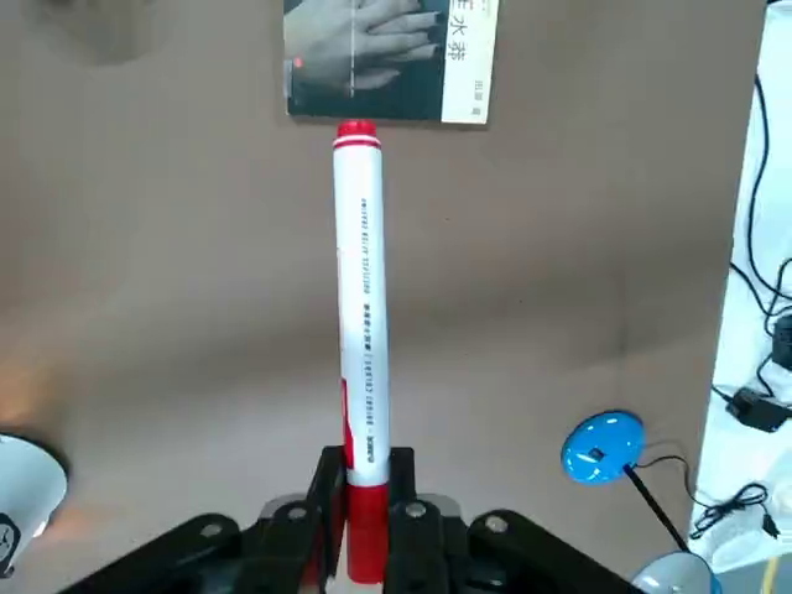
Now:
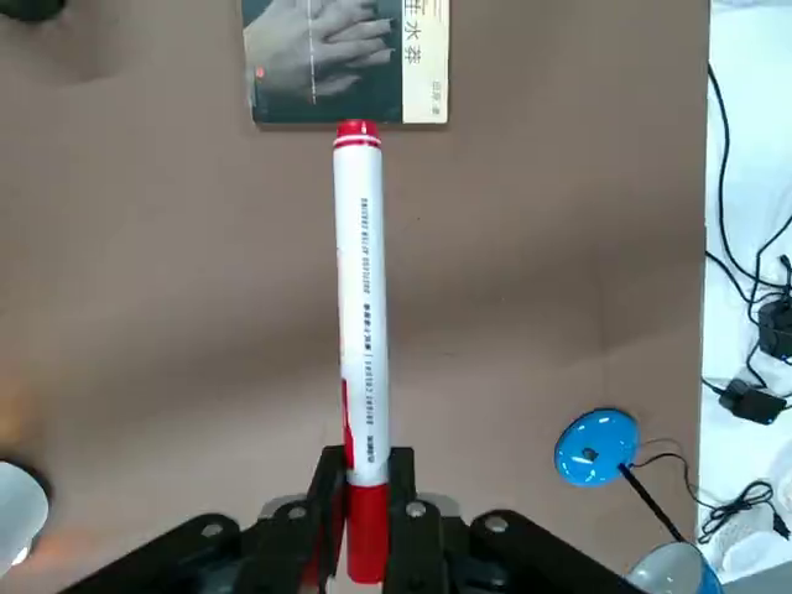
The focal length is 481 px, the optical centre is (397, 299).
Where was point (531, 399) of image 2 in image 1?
[544, 399]
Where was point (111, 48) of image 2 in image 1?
[145, 30]
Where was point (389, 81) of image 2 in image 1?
[430, 77]
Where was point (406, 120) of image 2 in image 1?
[444, 119]
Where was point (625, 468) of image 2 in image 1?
[629, 468]
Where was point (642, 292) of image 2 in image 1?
[663, 300]
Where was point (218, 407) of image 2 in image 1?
[237, 396]
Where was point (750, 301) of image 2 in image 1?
[768, 313]
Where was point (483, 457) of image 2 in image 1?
[493, 452]
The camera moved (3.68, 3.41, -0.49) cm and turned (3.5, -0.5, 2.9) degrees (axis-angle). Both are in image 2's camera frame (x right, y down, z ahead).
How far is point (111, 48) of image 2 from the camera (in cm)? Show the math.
Match in image 1: (145, 30)
Lens distortion: small
With the camera's turn undone = (145, 30) rotated by (-3.5, 0.5, -2.9) degrees = (146, 81)
Parallax in x = 146 − 111 = 35 px
Pixels from centre = 146 − 397 = -251 px
Depth = (focal length × move right − pixels from centre × move ahead) / parallax = (481 × 3.68 − (-251) × (-0.49)) / 35 = (1770.08 − 122.99) / 35 = 1647.09 / 35 = 47.1 cm
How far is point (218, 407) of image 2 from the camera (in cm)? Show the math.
Match in image 1: (237, 396)
Lens distortion: small
With the camera's turn undone = (237, 396) rotated by (-3.5, 0.5, -2.9) degrees = (245, 435)
Parallax in y = 435 − 407 = 28 px
Pixels from centre = 435 − 299 = 136 px
Depth = (focal length × move down − pixels from centre × move ahead) / parallax = (481 × 3.41 − 136 × (-0.49)) / 28 = (1640.21 − (-66.64)) / 28 = 1706.85 / 28 = 61.0 cm
